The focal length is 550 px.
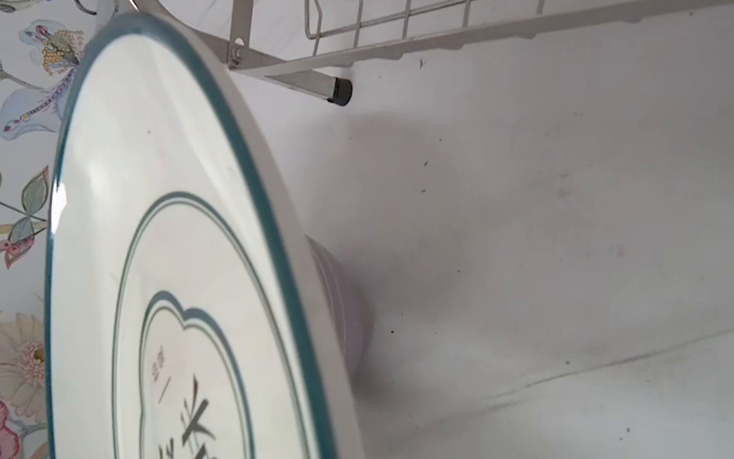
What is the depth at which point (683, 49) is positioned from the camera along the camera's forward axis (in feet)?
0.690

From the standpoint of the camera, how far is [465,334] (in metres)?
0.274

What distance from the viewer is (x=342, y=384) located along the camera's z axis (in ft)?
0.219

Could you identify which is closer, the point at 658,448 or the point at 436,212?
the point at 658,448

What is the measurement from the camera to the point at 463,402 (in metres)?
0.272

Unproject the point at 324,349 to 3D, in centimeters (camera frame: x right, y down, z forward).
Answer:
(-0.5, 1.4, 6.6)

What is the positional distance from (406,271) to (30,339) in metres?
0.598

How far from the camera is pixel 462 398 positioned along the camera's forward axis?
274 mm

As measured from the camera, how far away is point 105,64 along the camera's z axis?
0.142 m

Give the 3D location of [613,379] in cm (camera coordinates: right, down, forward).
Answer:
(9.6, 5.5, 22.2)

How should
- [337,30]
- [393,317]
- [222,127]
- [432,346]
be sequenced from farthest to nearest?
[337,30], [393,317], [432,346], [222,127]

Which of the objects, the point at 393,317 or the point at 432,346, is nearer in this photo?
the point at 432,346

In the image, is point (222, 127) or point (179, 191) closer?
point (222, 127)

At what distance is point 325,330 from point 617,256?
7.35 inches

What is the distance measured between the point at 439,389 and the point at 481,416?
0.090 ft

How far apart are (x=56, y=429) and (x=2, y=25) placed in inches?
23.20

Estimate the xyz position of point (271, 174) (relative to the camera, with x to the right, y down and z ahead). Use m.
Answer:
(-0.013, -0.007, 0.074)

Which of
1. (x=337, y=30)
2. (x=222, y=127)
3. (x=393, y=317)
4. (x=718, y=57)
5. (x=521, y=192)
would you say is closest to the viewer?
(x=222, y=127)

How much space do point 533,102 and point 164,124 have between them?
176 mm

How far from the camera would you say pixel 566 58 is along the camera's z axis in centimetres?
24.3

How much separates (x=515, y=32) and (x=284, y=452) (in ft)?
0.717

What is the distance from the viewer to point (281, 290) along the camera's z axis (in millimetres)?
67

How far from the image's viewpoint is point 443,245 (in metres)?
0.287
